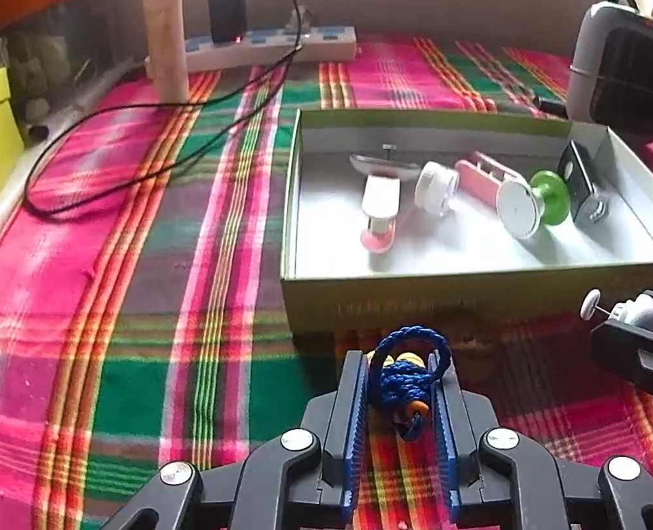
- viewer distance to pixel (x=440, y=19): 51 centimetres
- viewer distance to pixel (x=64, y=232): 23 centimetres
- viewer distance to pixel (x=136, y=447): 14 centimetres
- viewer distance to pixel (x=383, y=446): 14 centimetres
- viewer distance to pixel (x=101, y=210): 24 centimetres
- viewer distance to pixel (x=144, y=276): 20 centimetres
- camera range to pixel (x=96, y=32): 42 centimetres
